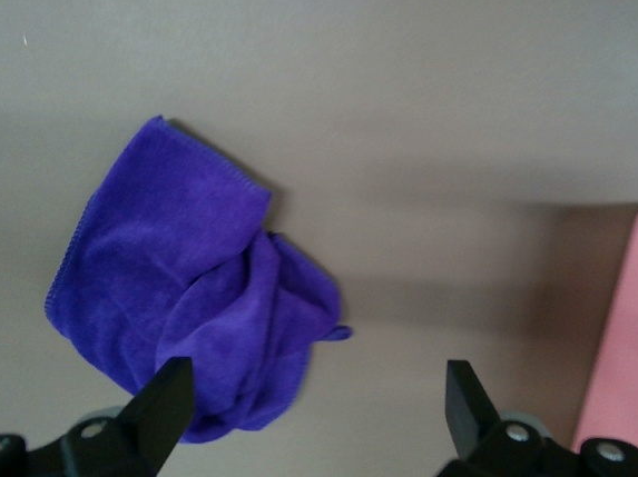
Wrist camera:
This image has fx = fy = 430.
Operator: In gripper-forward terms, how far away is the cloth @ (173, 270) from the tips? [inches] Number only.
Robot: 5.1
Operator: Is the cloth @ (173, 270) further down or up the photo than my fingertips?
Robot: up
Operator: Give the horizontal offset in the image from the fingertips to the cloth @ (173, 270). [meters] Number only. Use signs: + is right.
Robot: -0.109
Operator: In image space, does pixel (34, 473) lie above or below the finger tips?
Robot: below
